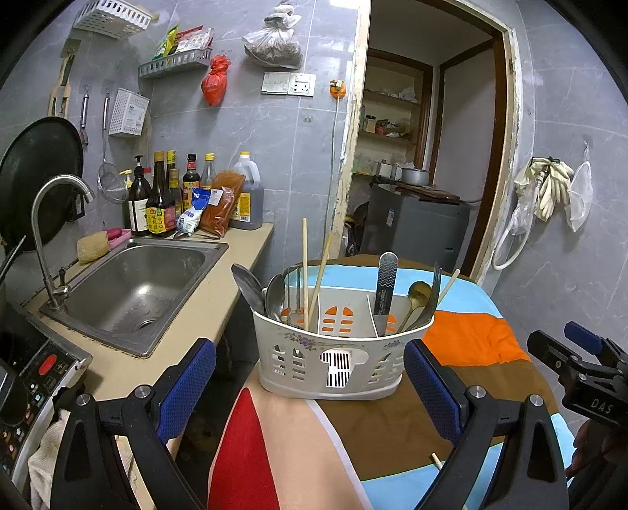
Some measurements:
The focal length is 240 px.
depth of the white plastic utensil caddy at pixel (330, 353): 21.7 cm
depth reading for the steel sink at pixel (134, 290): 58.9 cm
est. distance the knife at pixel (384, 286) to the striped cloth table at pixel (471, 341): 27.7 cm
